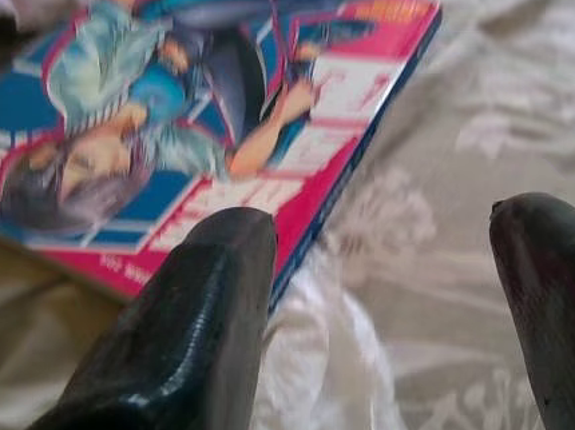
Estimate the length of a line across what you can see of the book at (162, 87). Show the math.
Physical size ≈ 15.1 cm
Edge pixels: (56, 27), (343, 190)
Size in pixels = sqrt((343 - 56)^2 + (190 - 27)^2) = 330 px
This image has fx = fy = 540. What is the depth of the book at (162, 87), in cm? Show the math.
Distance = focal length * physical size / size in pixels = 540 * 15.1 / 330 = 24.7 cm
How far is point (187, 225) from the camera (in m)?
0.203
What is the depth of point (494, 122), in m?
0.257
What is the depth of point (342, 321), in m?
0.200
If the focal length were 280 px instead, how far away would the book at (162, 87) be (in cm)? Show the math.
Distance = focal length * physical size / size in pixels = 280 * 15.1 / 330 = 12.8 cm
